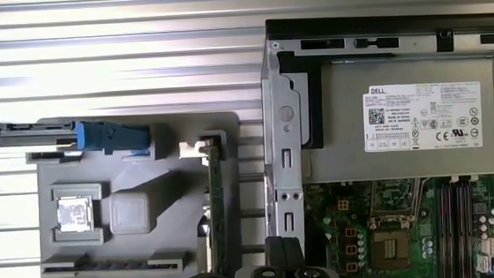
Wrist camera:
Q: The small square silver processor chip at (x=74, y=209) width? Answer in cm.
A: 3.6cm
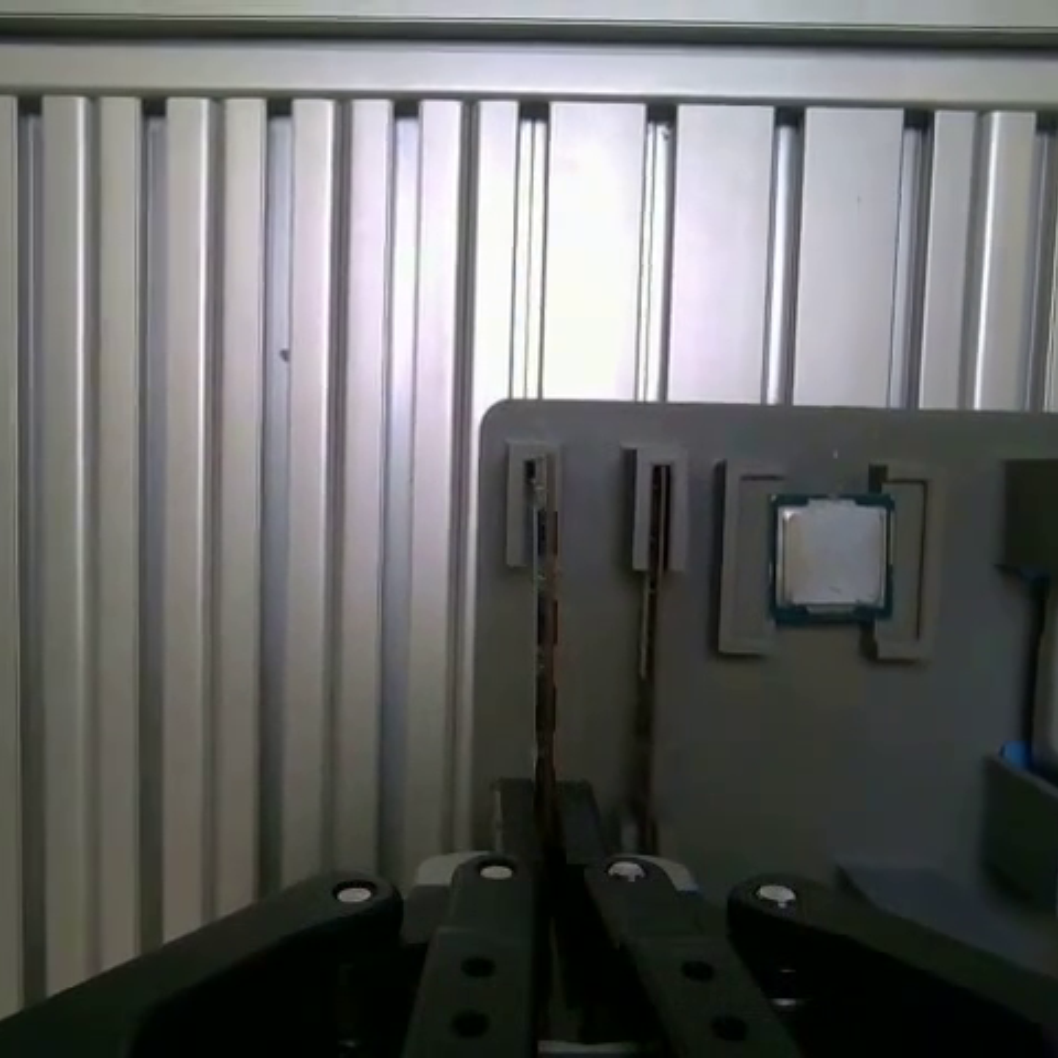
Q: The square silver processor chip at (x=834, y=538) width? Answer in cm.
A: 3.2cm
